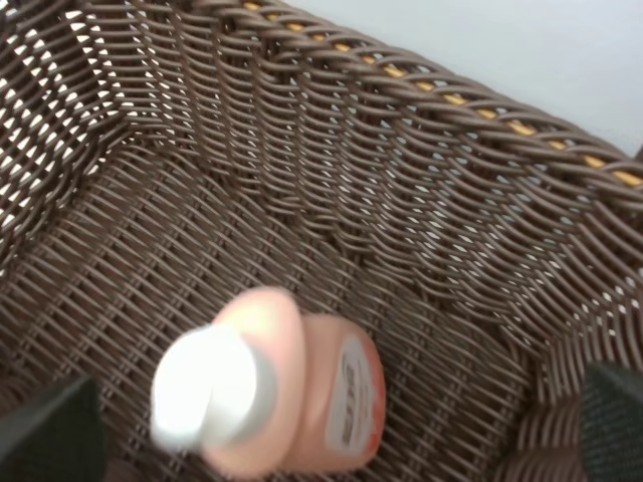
the point at (585, 111) camera depth - 289 mm
the point at (82, 449)–the point at (487, 64) distance - 264 mm
the point at (504, 397) distance to camera - 304 mm
the point at (618, 114) to the point at (82, 449) depth separation - 177 mm
d(the point at (504, 397), the point at (585, 111)) - 143 mm
measured depth of the point at (467, 411) - 306 mm
the point at (487, 64)/the point at (604, 445) farther from lens - The point at (487, 64)
